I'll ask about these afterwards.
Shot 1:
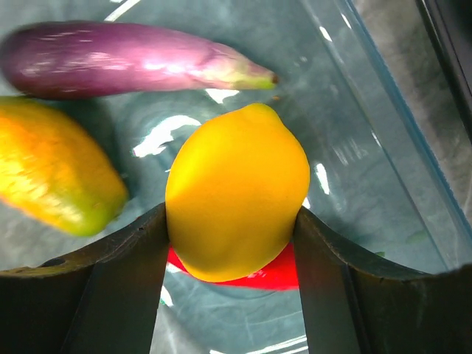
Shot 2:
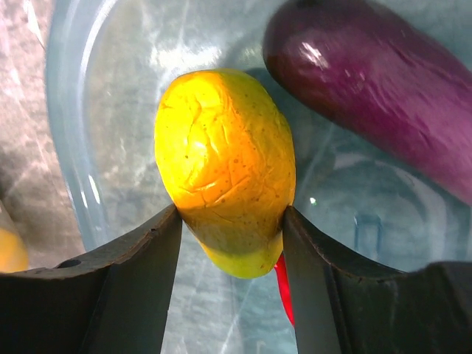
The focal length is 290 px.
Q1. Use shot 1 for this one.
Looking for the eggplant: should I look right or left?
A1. Left

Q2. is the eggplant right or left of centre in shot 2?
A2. Right

